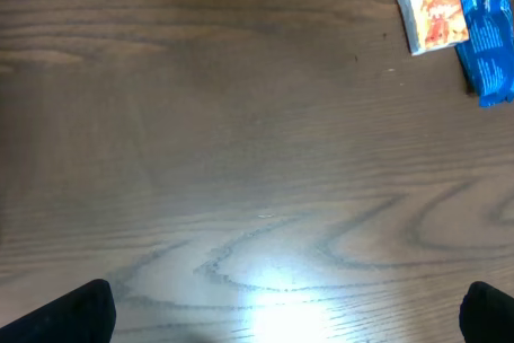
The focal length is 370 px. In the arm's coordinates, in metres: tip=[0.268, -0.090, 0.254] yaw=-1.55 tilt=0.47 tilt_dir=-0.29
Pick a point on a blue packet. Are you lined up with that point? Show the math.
Blue packet: pixel (487, 53)
Going straight down, the gripper lands at: (243, 204)
Error right in the picture ≈ 0.233 m
Error up in the picture ≈ 0.148 m
Picture right, in the arm's axes = (cos(yaw), sin(yaw)) = (cos(-1.55), sin(-1.55)) = (0.021, -1.000)
Picture up, in the arm's axes = (-sin(yaw), cos(yaw)) = (1.000, 0.021)
Move = error right · picture right + error up · picture up = 0.233 · (0.021, -1.000) + 0.148 · (1.000, 0.021) = (0.153, -0.230) m
Goal = tip + move = (0.268, -0.090) + (0.153, -0.230) = (0.421, -0.320) m
Distance to move = √(0.153² + (-0.230)²) = 0.276 m
Lined up (within 0.02 m)? 0.276 ≥ 0.02, so no
